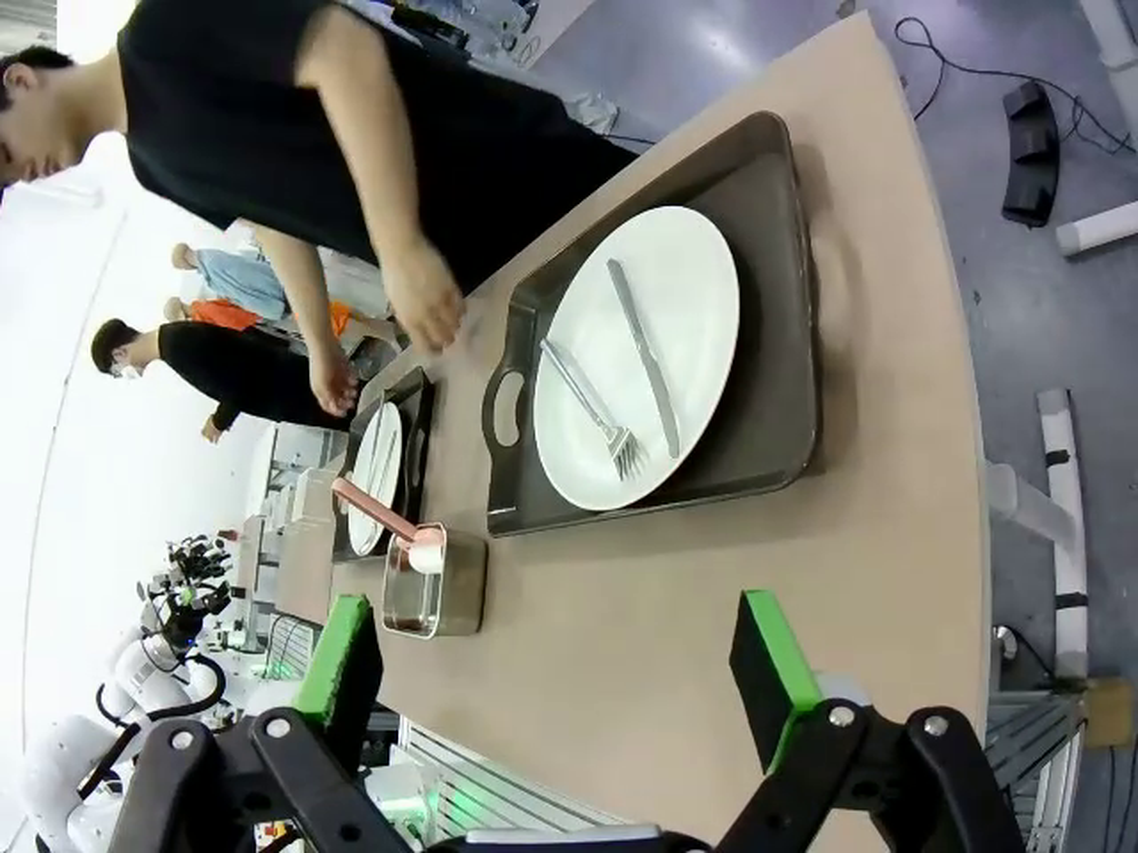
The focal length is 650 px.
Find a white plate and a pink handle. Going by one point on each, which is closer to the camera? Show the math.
White plate: at (678, 258), depth ≈ 50.0 cm
Pink handle: at (342, 487), depth ≈ 68.3 cm
Comparison: 50.0 < 68.3
Closer: white plate
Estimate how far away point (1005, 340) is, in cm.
107.0
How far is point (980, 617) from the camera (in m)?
0.26
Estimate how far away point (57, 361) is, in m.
4.04
